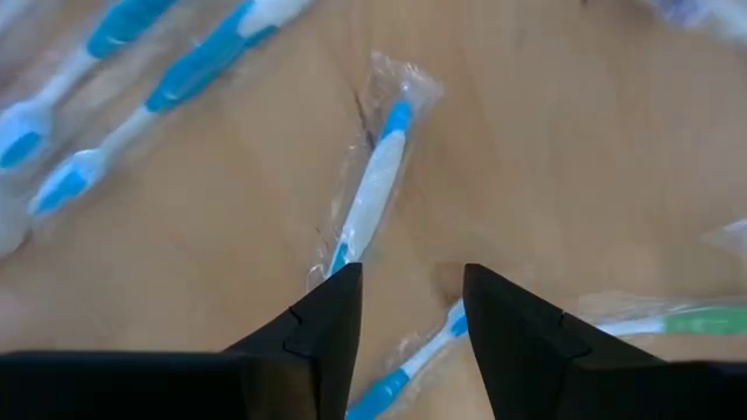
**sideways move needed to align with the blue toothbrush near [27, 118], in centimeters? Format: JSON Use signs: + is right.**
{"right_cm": -14.8}

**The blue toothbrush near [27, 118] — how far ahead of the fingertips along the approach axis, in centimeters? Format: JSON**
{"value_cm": 5.5}

